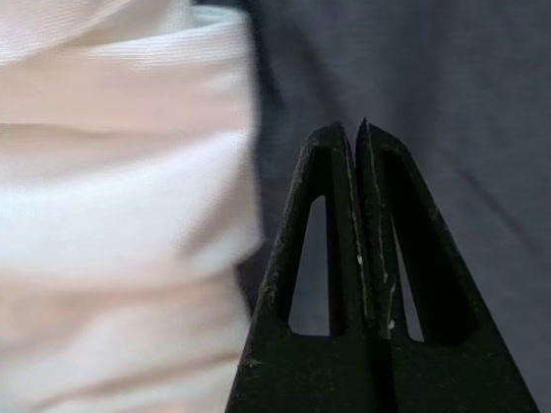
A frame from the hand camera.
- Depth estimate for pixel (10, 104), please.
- 142 mm
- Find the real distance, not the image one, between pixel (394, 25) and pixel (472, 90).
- 29 mm
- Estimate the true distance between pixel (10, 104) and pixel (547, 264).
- 155 mm
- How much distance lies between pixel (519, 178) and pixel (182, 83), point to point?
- 103 mm
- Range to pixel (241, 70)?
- 136 mm
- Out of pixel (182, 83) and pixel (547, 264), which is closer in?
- Pixel (182, 83)
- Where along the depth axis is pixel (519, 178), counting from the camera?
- 180 mm
